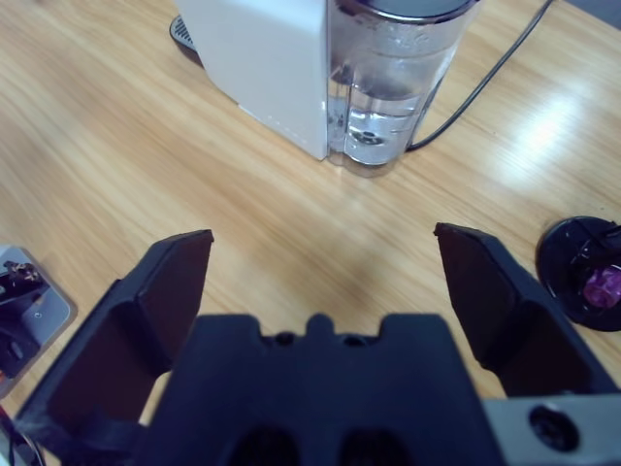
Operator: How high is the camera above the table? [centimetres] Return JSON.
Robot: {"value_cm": 27.7}
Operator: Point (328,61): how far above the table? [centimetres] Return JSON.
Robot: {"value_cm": 12.1}
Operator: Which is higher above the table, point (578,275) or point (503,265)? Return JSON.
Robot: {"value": "point (503,265)"}
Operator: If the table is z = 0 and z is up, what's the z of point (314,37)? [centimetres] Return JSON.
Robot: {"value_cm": 13.9}
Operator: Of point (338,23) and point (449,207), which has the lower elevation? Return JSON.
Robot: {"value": "point (449,207)"}
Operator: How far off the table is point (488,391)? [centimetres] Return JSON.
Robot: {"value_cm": 1.7}
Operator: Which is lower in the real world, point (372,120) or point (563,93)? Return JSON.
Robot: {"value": "point (563,93)"}
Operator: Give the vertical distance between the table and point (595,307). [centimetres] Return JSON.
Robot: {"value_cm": 1.7}
